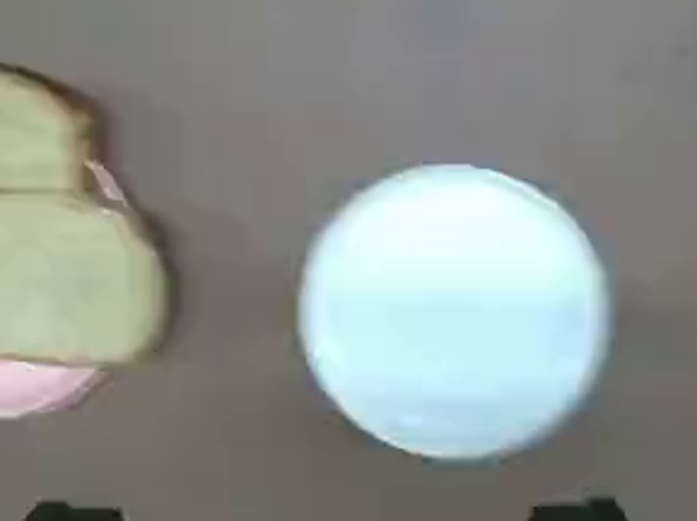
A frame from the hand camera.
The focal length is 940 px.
Query: how far away is the bare white plate located at (454, 309) from the camera in this shot
I need it in cm.
Result: 57.8 cm or so.
Query: distance the bare white plate located at (454, 309) and pixel (266, 329)
I need it in cm.
Result: Straight line: 12.4 cm.
Query: distance from camera to pixel (252, 6), in cm?
Result: I'd estimate 58.3 cm.
Query: Distance from pixel (440, 495) to pixel (116, 394), in cm?
Result: roughly 22.4 cm
Query: How far away from the viewer does pixel (379, 519) sit, in cm?
Result: Pixel (379, 519) sits about 62.5 cm away.
Query: Depth to pixel (266, 329), please. I need it in cm.
Result: 61.3 cm, roughly.
Query: Along the viewing direction, how far away is pixel (440, 495), in cm?
Result: It's about 61.9 cm away.
Query: Depth estimate for pixel (116, 394), please. I need it in cm.
Result: The depth is 62.9 cm.
